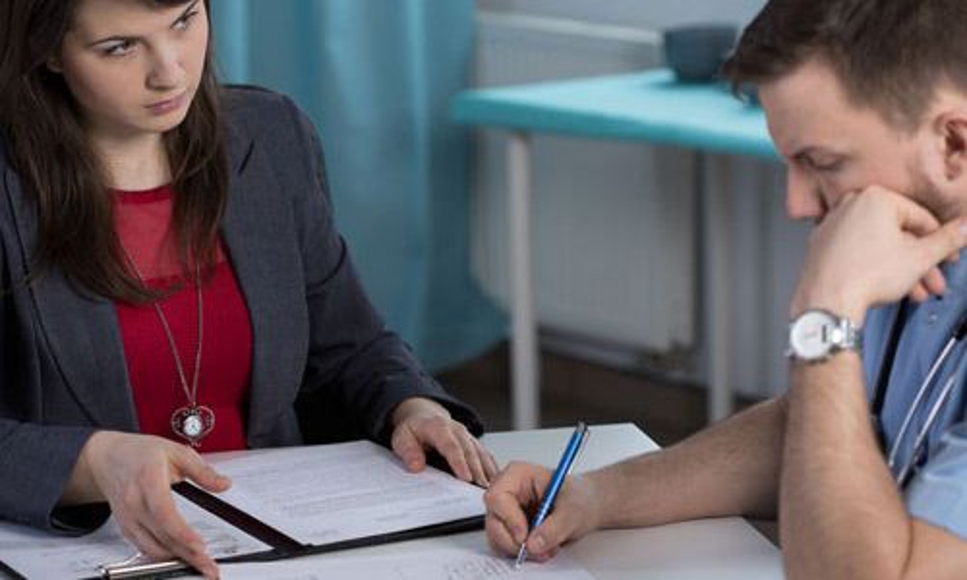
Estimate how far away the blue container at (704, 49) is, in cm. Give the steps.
Edge pixels: (661, 37), (737, 36)
Real size ≈ 14.9 cm
Size in the image = √((737 - 661)² + (37 - 36)²) = 76 px
Focal length ≈ 2920 px
Depth = focal length × real size / size in the image = 2920 × 14.9 / 76 = 572.5 cm
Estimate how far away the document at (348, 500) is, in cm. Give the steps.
Edge pixels: (234, 507), (478, 487)
Real size ≈ 28.4 cm
Size in the image = √((478 - 234)² + (507 - 487)²) = 245 px
Depth = focal length × real size / size in the image = 2920 × 28.4 / 245 = 338.5 cm
